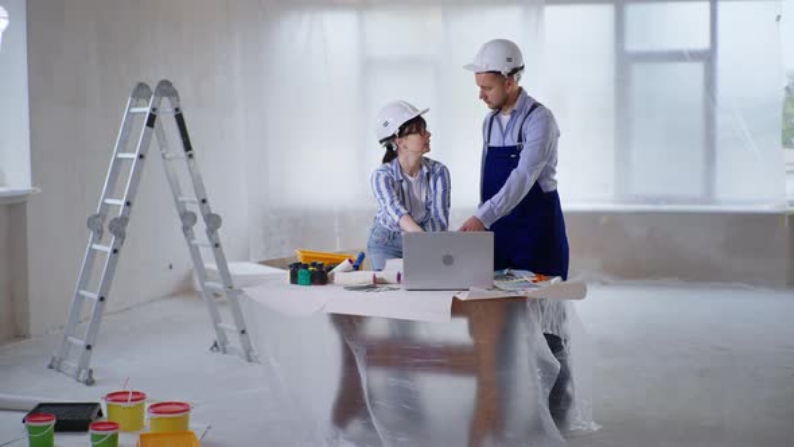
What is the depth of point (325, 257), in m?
3.771
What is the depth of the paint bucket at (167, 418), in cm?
356.2
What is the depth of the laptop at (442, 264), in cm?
323.6
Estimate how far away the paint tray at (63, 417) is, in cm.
383.6
